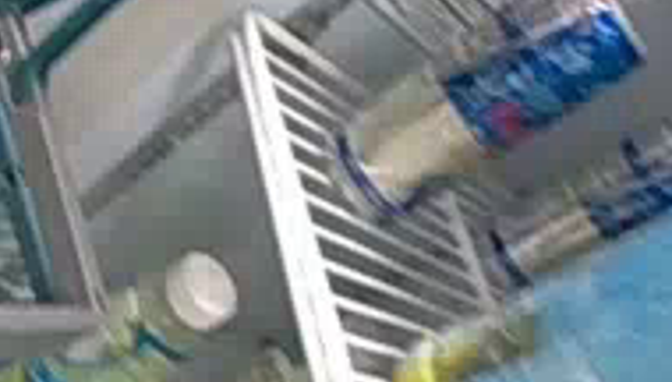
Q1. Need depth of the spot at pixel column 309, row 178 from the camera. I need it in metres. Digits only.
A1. 0.351

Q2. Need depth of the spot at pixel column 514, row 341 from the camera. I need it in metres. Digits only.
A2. 0.269

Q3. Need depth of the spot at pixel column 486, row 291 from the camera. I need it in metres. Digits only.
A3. 0.436

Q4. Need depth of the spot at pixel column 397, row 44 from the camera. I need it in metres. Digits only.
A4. 0.445

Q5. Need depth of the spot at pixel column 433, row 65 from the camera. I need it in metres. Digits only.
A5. 0.336

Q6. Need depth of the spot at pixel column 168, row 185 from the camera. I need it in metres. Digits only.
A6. 0.492

